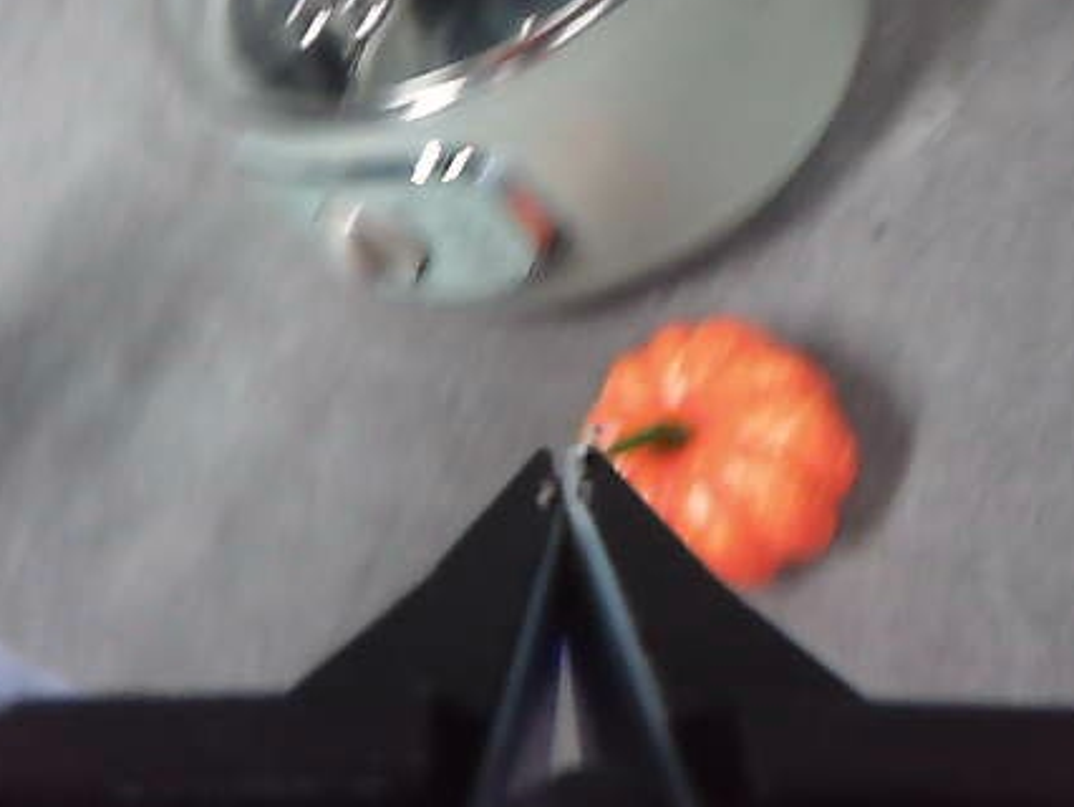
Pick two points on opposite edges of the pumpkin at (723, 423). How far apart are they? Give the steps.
True span ≈ 8.0 cm
Opposite edges: (646, 343), (834, 540)
Span in pixels = √((834 - 646)² + (540 - 343)²) = 272 px
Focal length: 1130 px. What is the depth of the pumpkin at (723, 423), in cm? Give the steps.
Depth = focal length · true span / span in pixels = 1130 · 8.0 / 272 = 33.2 cm
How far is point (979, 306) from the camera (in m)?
0.37
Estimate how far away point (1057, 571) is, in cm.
31.7
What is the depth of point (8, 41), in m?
0.77
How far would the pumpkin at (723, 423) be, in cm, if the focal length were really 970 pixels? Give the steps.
Depth = focal length · true span / span in pixels = 970 · 8.0 / 272 = 28.5 cm
